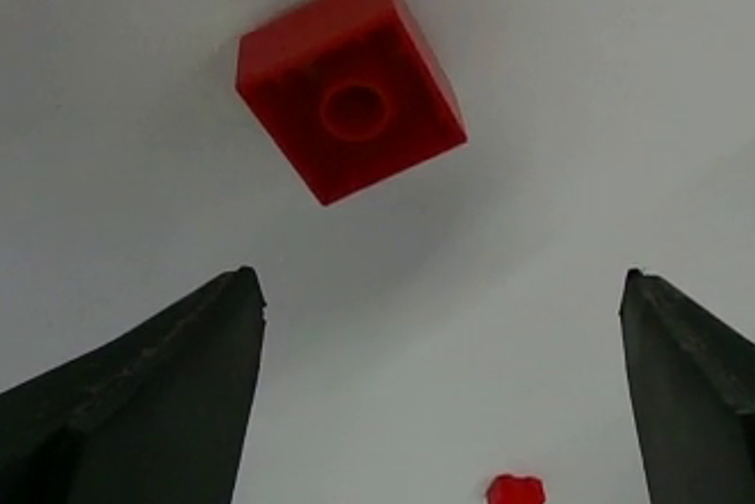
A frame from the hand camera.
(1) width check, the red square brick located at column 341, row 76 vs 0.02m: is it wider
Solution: yep
